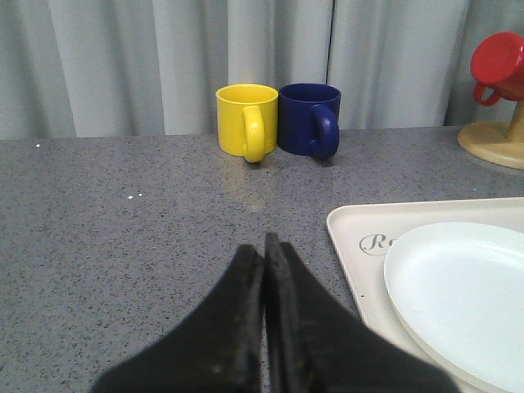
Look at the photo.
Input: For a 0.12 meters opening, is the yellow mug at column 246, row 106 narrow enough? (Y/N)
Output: Y
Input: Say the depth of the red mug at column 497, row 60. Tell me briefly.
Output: Roughly 0.493 meters.
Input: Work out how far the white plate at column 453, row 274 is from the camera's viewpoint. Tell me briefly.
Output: 0.364 meters.
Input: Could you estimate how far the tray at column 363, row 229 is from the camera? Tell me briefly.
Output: About 0.423 meters from the camera.
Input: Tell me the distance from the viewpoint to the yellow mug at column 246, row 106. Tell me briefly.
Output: 0.532 meters.
